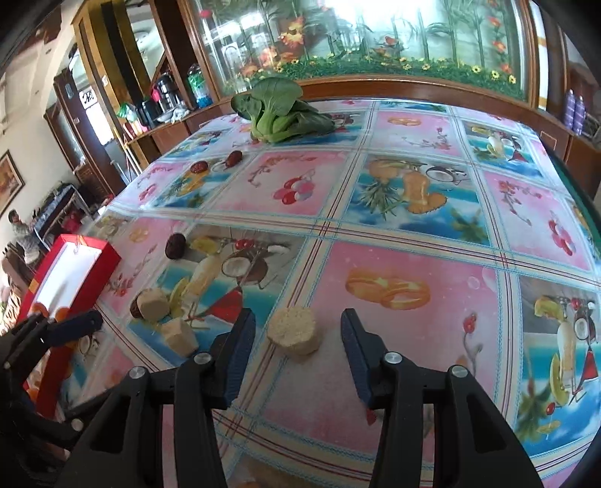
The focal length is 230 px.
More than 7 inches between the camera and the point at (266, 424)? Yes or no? No.
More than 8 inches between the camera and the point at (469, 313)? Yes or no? No.
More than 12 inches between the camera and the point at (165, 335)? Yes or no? No.
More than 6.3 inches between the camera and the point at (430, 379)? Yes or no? No.
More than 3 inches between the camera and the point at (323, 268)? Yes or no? Yes.
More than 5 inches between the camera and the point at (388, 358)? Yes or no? No.
